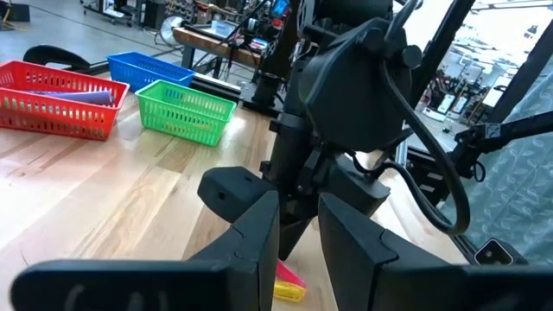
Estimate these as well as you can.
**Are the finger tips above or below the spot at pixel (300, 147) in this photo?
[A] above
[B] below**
[B] below

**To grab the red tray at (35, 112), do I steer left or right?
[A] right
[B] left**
[B] left

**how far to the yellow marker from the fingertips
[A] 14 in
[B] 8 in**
[B] 8 in

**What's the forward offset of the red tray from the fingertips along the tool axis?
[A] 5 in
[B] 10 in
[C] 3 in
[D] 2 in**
[B] 10 in

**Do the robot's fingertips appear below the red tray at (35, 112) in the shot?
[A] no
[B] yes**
[B] yes

